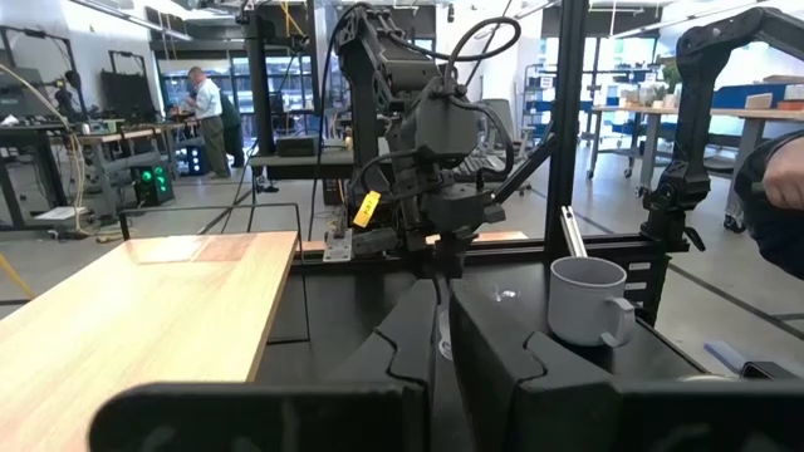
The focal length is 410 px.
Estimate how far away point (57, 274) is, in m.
2.863
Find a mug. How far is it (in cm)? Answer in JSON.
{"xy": [591, 313], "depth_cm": 47.1}
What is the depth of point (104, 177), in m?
4.071
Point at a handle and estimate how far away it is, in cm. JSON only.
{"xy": [616, 339], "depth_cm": 46.0}
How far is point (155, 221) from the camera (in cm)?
383.3
